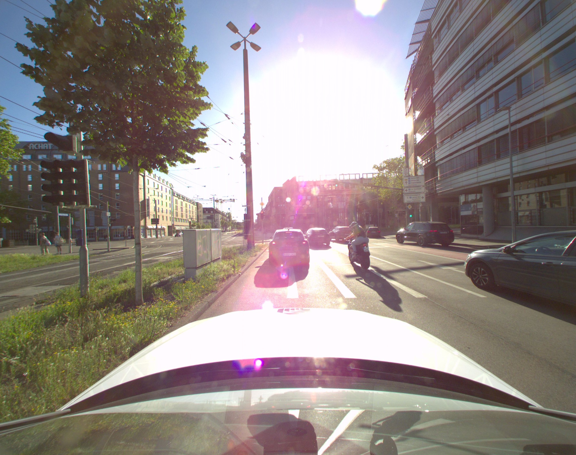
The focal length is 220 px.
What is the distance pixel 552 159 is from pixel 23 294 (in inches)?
921

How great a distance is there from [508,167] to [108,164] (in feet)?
68.0

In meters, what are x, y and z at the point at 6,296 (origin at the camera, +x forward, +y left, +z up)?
(6.08, 8.05, -1.95)

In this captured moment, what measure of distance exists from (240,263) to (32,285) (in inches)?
272

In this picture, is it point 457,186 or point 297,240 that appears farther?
point 457,186

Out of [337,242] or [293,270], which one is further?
[337,242]

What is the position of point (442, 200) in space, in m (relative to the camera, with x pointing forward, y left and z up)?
(25.88, -18.05, 3.07)

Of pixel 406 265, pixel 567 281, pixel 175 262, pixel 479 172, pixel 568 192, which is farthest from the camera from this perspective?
pixel 479 172

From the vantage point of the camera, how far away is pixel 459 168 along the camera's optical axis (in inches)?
740

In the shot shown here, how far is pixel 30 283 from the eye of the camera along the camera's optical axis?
7.58 metres

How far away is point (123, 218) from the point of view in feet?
203

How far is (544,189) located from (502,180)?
229 centimetres

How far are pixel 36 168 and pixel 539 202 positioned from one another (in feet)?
332

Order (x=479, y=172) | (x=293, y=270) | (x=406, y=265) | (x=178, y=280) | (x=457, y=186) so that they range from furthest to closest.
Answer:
(x=457, y=186)
(x=479, y=172)
(x=406, y=265)
(x=293, y=270)
(x=178, y=280)

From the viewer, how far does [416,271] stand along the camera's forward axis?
7104mm

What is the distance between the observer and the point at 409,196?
2358 centimetres

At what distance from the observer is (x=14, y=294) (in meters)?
6.29

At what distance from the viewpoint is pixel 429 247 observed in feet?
47.6

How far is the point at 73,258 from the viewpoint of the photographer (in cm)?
1465

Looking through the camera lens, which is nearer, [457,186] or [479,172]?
[479,172]

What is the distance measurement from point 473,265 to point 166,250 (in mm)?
21659

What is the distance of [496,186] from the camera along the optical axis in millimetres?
16635

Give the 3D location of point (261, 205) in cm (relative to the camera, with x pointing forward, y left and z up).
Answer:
(2148, 302, 208)
